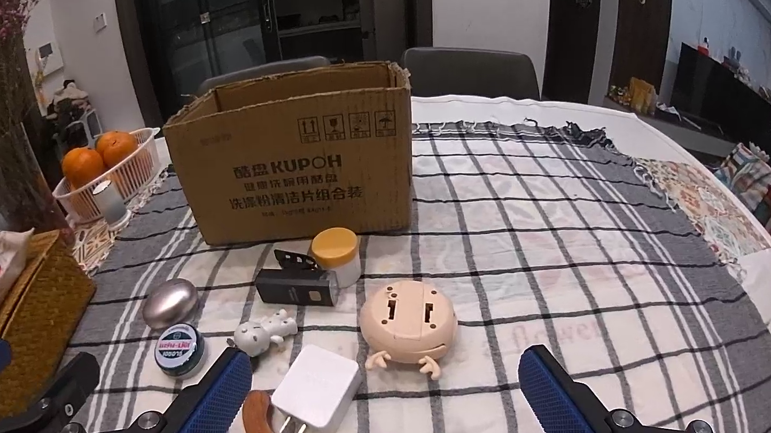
I need the width of the yellow-lidded jar. In m, please.
Answer:
0.050 metres
Range to the beige toy at (410, 322) (m)?
Answer:
0.219 metres
depth from camera for the yellow-lidded jar
In m, please.
Answer:
0.275 metres
When you look at this photo, can you tell me which of the two, the cardboard box or the white charger, is positioned farther away from the camera that took it?
Answer:
the cardboard box
